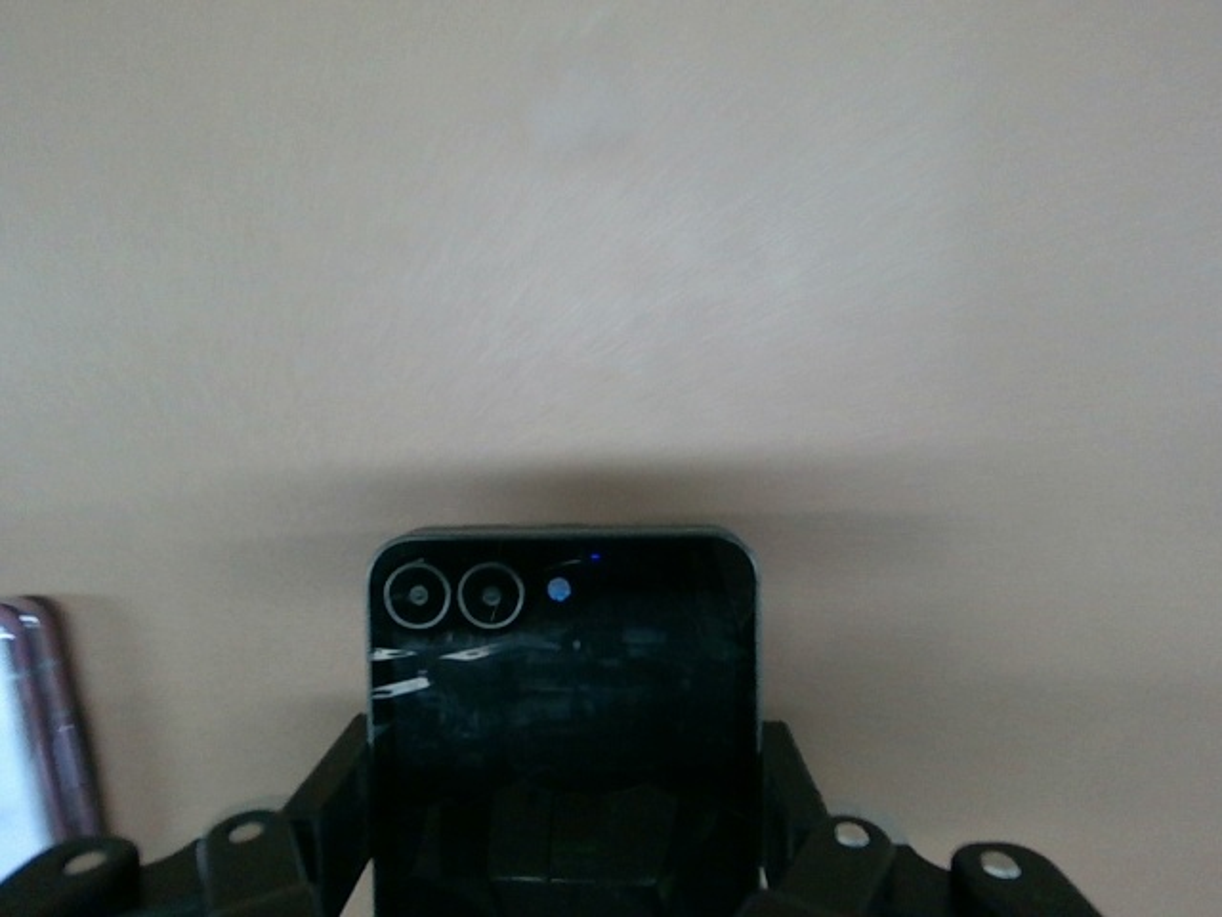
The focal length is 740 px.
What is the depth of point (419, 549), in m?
0.132
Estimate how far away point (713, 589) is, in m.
0.132
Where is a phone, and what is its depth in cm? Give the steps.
Pixel: (566, 673)
Endpoints: (371, 722), (758, 722)
Apparent span = 758 - 371 = 387 px
Real span ~ 7.0 cm
Depth = focal length * real span / apparent span = 740 * 7.0 / 387 = 13.4 cm
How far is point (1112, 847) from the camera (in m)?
0.188
